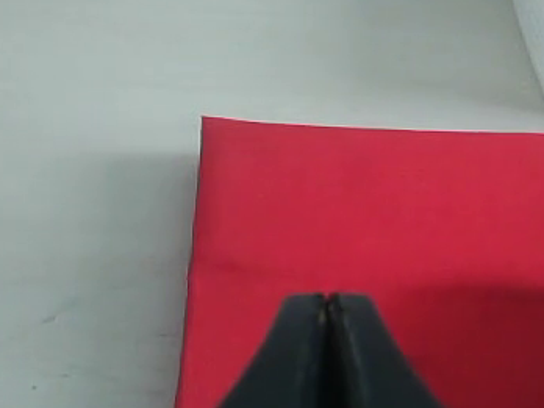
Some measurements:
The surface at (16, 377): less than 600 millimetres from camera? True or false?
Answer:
True.
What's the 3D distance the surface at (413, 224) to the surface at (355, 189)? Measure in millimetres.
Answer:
34 millimetres.
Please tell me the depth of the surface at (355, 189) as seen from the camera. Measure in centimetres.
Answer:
38.6 centimetres.
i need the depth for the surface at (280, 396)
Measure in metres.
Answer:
0.087 metres.
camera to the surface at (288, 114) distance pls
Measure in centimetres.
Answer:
47.5 centimetres.
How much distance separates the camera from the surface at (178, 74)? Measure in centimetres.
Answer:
50.4 centimetres.
